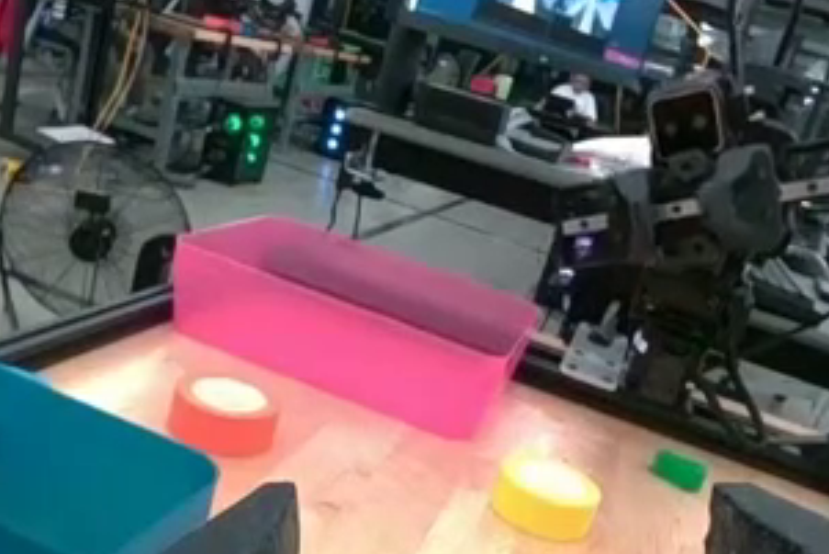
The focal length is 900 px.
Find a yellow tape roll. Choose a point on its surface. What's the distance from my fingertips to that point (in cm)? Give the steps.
Where the fingertips would meet: at (494, 510), depth ~ 11.0 cm
Yellow tape roll: at (549, 503), depth ~ 50.9 cm
Ahead = object depth - fingertip depth = 50.9 - 11.0 = 39.9 cm
Right of the fingertips ~ 6.8 cm
Down from the fingertips ~ 6.6 cm
Straight-line distance = sqrt(ahead**2 + right**2 + down**2) = sqrt(39.9**2 + 6.8**2 + 6.6**2) = 41.0 cm
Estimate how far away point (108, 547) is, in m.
0.373
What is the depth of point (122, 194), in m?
2.623
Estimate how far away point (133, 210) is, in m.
2.636
